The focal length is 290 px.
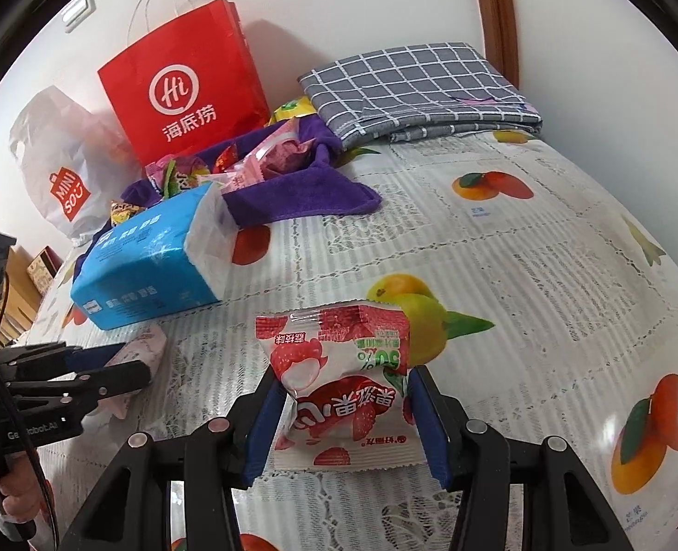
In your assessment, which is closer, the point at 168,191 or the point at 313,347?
the point at 313,347

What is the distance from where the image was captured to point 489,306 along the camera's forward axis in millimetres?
146

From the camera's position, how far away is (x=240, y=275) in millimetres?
209

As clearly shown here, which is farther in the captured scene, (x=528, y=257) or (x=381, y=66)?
(x=381, y=66)

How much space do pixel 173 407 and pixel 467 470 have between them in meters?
0.163

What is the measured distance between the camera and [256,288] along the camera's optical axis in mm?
195

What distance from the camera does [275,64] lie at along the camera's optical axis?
40.9cm

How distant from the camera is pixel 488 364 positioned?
0.123 meters

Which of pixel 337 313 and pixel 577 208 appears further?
pixel 577 208

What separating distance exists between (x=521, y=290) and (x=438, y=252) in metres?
0.061

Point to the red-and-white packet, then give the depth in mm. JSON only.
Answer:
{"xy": [342, 377], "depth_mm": 97}

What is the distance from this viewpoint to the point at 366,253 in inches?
7.70

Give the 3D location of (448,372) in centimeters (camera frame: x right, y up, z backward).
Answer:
(5.4, -4.7, -12.6)

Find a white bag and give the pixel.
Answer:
(60, 159)

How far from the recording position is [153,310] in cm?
19.3

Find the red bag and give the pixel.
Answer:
(185, 76)

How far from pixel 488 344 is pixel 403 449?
0.228 ft

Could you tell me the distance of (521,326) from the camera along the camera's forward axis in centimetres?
13.2

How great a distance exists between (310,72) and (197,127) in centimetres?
20.5

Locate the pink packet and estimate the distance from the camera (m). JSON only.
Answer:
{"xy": [144, 349], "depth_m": 0.157}

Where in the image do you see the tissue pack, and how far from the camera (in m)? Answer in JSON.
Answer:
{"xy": [153, 261], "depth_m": 0.162}

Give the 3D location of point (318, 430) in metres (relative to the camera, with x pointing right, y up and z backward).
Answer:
(-0.008, -0.061, -0.100)
